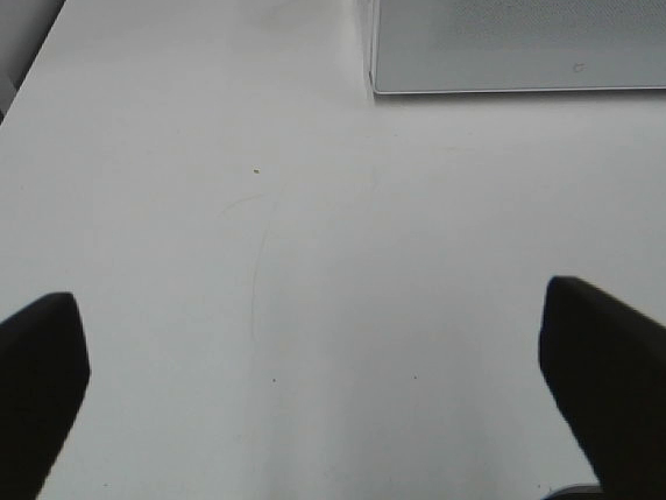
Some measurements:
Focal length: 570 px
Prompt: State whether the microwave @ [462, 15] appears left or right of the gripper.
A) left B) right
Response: B

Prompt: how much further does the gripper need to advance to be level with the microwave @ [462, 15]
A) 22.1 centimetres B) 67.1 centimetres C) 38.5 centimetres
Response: C

